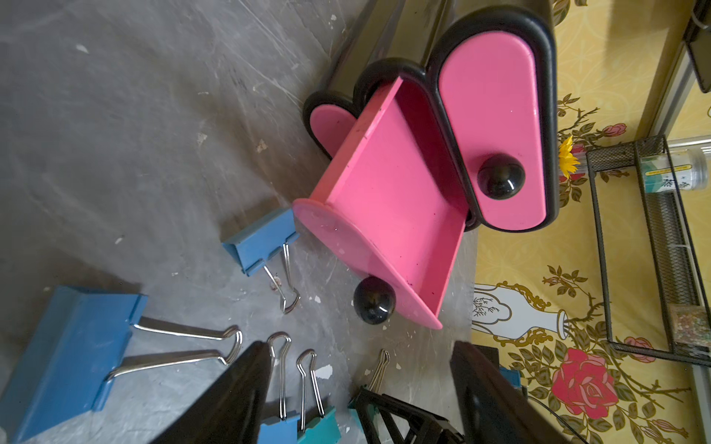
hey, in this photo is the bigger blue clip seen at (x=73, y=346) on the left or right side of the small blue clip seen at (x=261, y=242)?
Left

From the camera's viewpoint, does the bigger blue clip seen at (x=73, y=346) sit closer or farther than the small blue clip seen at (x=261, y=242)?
Closer

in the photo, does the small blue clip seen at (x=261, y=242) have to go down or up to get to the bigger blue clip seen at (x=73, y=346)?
Down

